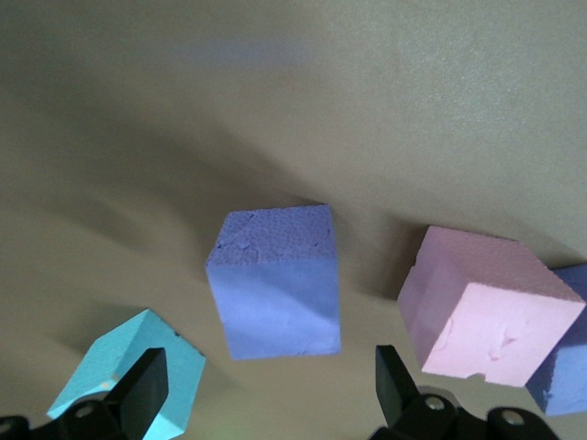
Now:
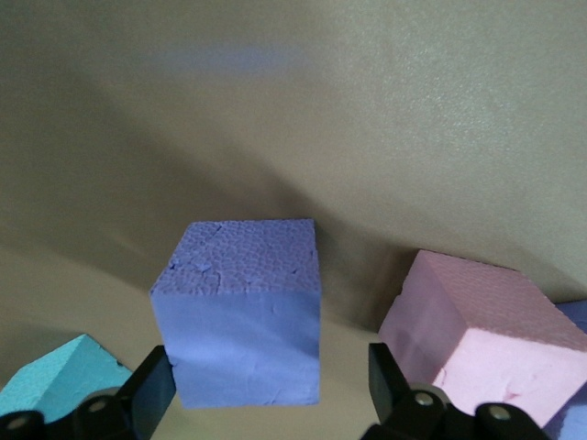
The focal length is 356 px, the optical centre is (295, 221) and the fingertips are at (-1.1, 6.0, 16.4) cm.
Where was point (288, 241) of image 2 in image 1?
[309, 223]
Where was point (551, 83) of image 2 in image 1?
[534, 79]
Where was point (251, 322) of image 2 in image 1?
[284, 286]
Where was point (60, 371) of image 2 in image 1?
[134, 337]
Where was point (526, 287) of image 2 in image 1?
[522, 253]
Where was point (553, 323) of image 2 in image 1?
[543, 279]
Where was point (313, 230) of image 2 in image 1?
[329, 213]
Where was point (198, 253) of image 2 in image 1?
[238, 235]
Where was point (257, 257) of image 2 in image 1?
[285, 235]
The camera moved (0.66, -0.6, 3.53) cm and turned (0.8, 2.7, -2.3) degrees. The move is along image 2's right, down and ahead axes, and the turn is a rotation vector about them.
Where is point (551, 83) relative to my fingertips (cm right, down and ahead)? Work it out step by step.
Same point in image 1: (534, 79)
Lens distortion: small
Corrected for the turn = (534, 79) rotated by (-0.8, -2.7, 2.3) degrees = (514, 98)
Disparity in x = 514 − 551 = -37 px
Pixels from centre = 514 − 295 = 219 px
Depth = (focal length × move right − pixels from centre × move ahead) ÷ disparity = (356 × 0.66 − 219 × 3.53) ÷ (-37) = (234.96 − 773.07) ÷ (-37) = -538.11 ÷ (-37) = 14.5 cm
Right of the camera ≈ 10.6 cm
Down from the camera ≈ -5.7 cm
From the fingertips = (right, down, depth) − fingertips = (10.6, -5.7, 14.5) − (-1.1, 6.0, 16.4) = (11.7, -11.7, -1.9) cm
Between the fingers? no
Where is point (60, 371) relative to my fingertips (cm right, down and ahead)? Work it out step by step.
Same point in image 1: (134, 337)
Lens distortion: small
Corrected for the turn = (134, 337) rotated by (-0.8, -2.7, 2.3) degrees = (108, 338)
Disparity in x = 108 − 60 = 48 px
Pixels from centre = 108 − 295 = -187 px
Depth = (focal length × move right − pixels from centre × move ahead) ÷ disparity = (356 × 0.66 − (-187) × 3.53) ÷ 48 = (234.96 − (-660.11)) ÷ 48 = 895.07 ÷ 48 = 18.6 cm
Right of the camera ≈ -12.4 cm
Down from the camera ≈ 8.0 cm
From the fingertips = (right, down, depth) − fingertips = (-12.4, 8.0, 18.6) − (-1.1, 6.0, 16.4) = (-11.3, 2.0, 2.2) cm
Between the fingers? no
